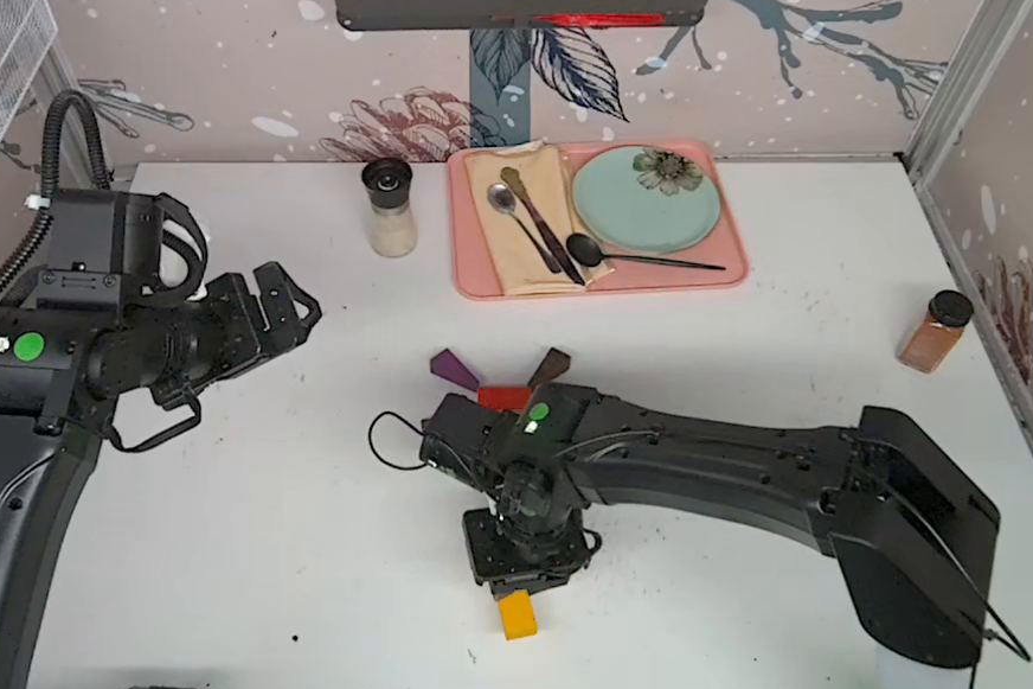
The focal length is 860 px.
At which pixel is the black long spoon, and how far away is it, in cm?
(583, 248), 110.8 cm
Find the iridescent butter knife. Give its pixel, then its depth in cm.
(570, 268), 110.4 cm
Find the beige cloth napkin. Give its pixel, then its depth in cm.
(519, 266), 110.6 cm
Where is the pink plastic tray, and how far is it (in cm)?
(556, 219), 115.3 cm
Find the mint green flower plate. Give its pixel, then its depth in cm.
(624, 199), 117.4 cm
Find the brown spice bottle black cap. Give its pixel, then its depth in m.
(926, 348), 0.976 m
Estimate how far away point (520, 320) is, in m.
1.073
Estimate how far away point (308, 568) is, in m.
0.873
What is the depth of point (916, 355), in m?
0.990
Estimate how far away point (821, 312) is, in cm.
107.3
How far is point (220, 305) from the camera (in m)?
0.617
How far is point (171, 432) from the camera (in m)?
0.557
